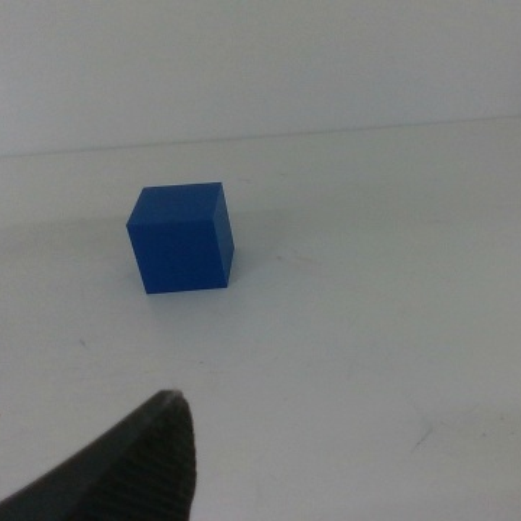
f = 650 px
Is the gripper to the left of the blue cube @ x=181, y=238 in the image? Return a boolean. false
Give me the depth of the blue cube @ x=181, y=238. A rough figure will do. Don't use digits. thirty-nine centimetres
